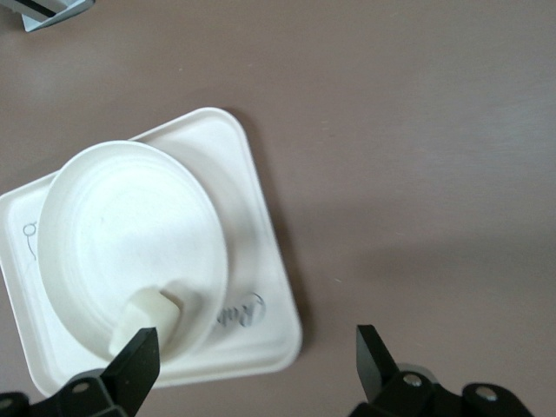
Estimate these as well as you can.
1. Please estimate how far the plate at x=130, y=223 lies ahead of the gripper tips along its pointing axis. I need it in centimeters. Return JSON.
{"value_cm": 14.5}
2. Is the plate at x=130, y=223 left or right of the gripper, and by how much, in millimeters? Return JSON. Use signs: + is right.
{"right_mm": -123}
